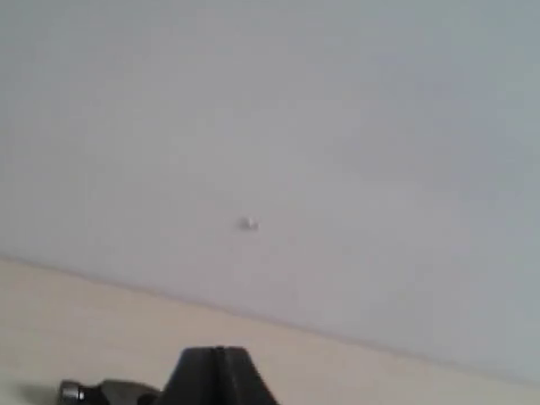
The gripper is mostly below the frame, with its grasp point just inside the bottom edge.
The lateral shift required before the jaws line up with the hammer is 7.9 cm left.
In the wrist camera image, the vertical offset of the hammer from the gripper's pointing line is 21.9 cm down.
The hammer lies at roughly 46.9 cm from the camera.
